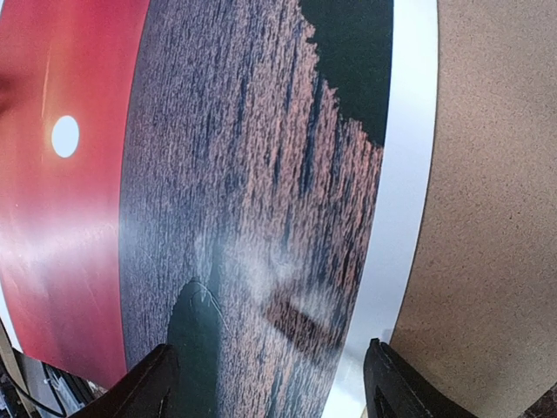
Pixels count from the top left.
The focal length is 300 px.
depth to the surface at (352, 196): 9.9cm
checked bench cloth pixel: not visible
